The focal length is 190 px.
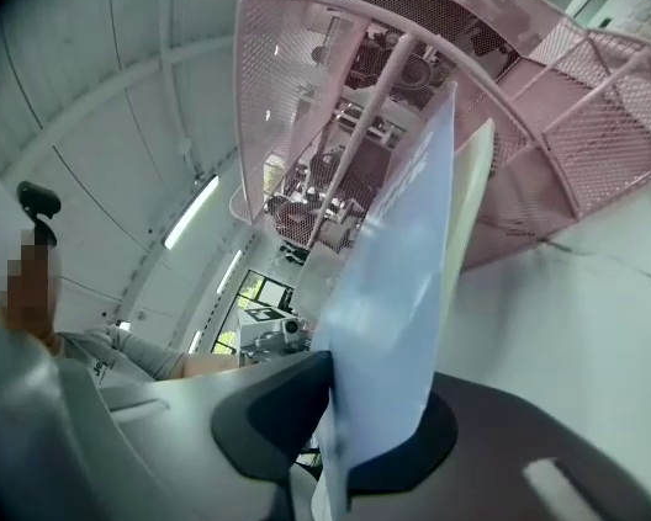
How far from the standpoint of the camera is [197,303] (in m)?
3.65

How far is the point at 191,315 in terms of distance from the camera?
3510 mm

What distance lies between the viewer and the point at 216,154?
2661mm

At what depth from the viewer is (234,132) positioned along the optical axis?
2784 mm

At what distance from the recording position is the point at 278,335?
0.25 metres

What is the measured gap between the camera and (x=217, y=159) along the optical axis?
2.75m

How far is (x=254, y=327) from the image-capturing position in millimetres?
248

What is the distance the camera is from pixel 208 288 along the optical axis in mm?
3965

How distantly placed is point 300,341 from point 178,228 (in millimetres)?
2596

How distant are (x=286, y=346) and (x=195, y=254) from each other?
3989 mm

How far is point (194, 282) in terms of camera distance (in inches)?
143.25

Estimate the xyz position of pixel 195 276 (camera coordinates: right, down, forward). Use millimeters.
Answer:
(-2793, 331, 3609)

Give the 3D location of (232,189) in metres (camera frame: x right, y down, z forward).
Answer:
(-2.001, -1.521, 3.685)

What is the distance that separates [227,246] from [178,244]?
1.65m

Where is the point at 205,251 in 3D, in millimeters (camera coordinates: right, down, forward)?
(-2580, -191, 3683)
